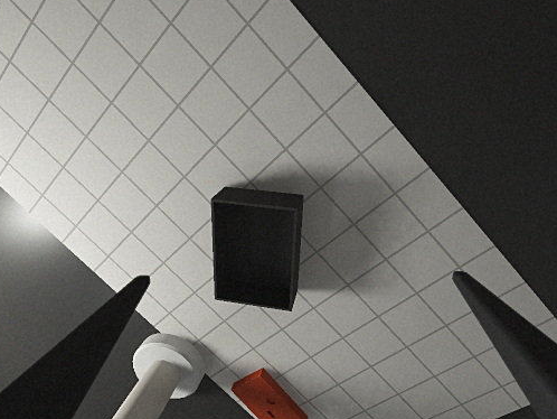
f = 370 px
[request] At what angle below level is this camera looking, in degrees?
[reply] 66
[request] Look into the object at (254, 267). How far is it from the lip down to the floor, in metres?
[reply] 0.04
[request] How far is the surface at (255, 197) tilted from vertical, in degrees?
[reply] 0
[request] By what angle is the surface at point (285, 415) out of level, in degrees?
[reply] 0
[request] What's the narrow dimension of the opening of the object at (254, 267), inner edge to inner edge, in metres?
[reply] 0.08
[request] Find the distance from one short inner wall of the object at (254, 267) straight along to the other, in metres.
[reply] 0.11
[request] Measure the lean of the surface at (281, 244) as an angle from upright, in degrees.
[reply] 90
